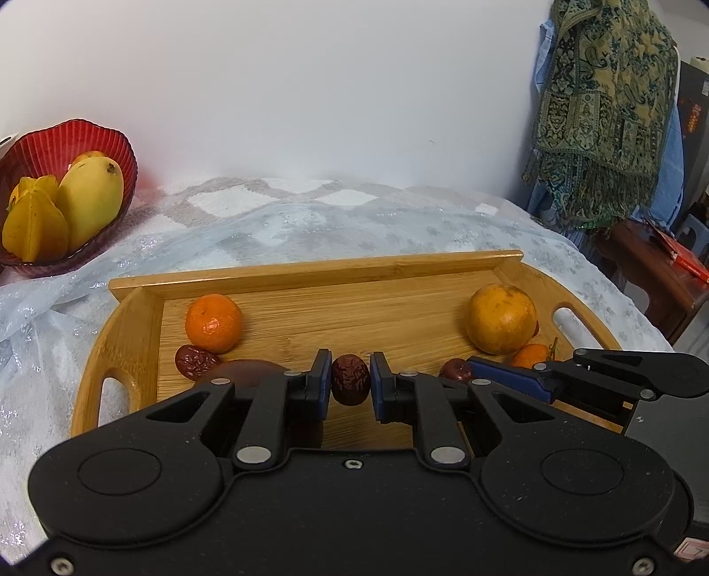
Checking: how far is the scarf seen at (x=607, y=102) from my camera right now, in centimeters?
42.0 centimeters.
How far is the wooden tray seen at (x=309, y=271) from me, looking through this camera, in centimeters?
24.6 centimeters.
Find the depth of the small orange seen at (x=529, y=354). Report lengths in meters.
0.194 meters.
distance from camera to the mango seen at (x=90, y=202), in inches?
9.1 inches.
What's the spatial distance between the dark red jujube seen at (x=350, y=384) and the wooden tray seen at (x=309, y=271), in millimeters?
132 millimeters.
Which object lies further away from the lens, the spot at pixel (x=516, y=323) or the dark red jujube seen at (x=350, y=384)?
The spot at pixel (x=516, y=323).
